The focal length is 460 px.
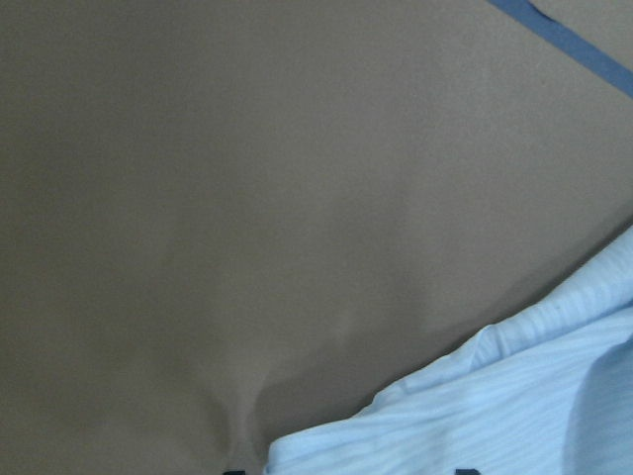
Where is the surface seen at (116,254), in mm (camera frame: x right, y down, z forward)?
(-66, 5, 152)

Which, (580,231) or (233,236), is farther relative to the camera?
(580,231)

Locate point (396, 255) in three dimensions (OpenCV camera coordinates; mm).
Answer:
(29, 6, 170)

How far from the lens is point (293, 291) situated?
16.2 centimetres

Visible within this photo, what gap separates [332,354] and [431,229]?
0.06m

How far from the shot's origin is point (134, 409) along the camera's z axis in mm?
153

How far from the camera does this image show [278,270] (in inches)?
6.36

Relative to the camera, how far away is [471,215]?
0.577ft

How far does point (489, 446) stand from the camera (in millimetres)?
175

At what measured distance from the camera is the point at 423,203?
17.2 cm

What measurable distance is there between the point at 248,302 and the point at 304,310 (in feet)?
0.07

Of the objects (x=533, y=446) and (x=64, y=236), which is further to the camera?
(x=533, y=446)

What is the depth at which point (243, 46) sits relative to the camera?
6.27 inches

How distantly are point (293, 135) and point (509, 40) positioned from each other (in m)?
0.09

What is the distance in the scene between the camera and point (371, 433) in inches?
6.30

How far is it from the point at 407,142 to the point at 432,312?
0.06 m

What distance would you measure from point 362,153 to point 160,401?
0.11 m

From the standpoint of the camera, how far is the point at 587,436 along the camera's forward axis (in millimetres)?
183

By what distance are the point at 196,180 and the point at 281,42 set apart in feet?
0.19

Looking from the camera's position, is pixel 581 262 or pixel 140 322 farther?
pixel 581 262

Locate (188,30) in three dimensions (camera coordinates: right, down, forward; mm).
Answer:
(-44, -71, 156)
